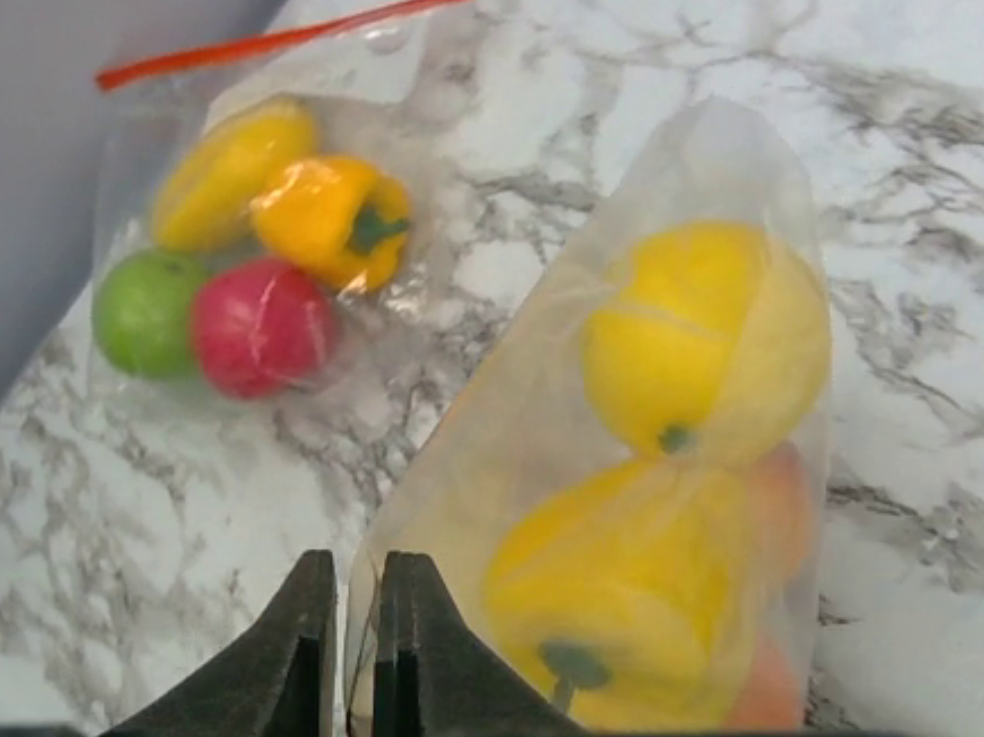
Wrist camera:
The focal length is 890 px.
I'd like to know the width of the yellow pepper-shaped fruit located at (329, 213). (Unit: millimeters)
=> approx. 81 millimeters
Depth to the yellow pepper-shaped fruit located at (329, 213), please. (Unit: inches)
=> approx. 18.6 inches
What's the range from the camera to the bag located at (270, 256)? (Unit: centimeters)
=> approx. 50.1 centimeters
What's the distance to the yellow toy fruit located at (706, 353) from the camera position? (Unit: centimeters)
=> approx. 25.6 centimeters
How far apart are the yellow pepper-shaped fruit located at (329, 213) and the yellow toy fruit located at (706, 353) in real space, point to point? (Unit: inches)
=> approx. 10.7 inches
